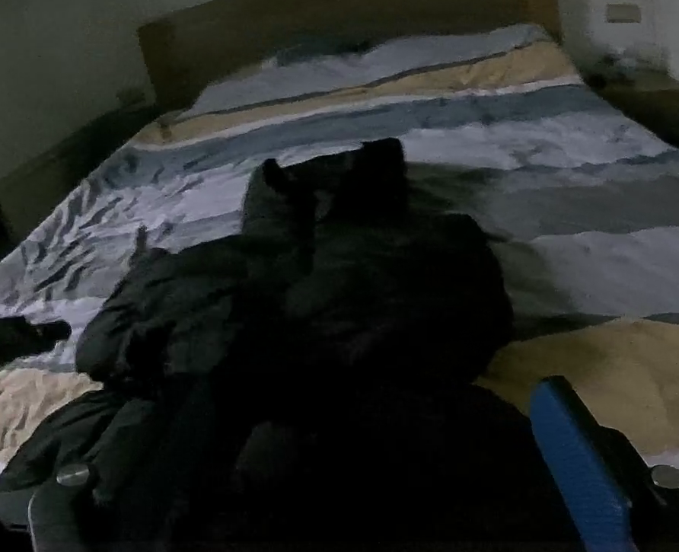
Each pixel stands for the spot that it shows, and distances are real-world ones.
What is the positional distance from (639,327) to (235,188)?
889 mm

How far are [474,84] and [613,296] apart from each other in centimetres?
114.5

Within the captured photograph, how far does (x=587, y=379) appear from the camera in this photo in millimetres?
405

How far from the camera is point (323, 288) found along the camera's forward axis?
431mm

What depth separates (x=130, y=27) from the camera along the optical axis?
185.9cm

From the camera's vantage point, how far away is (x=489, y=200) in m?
0.74

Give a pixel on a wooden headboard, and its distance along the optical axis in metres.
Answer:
[352, 14], 1.706 metres

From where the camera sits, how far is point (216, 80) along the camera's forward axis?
189.2 cm

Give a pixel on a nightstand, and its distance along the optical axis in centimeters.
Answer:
(655, 97), 139.4 centimeters

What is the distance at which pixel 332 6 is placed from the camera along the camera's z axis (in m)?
1.70

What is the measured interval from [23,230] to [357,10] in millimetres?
1719

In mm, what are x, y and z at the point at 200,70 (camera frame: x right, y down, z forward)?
(-650, -929, 1932)

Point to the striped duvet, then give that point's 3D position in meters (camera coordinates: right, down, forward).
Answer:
(664, 258), at (0.429, -0.018, 0.513)

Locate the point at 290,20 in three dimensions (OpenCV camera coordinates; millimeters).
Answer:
(-221, -1071, 1755)

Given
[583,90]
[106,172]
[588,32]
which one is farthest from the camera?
[588,32]

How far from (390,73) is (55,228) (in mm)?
1206

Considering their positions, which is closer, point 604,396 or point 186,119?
point 604,396

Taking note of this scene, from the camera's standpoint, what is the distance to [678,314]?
0.43m

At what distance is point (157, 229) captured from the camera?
0.97 metres

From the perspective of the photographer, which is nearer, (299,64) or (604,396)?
(604,396)

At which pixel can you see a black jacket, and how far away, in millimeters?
[360,296], 420 millimeters
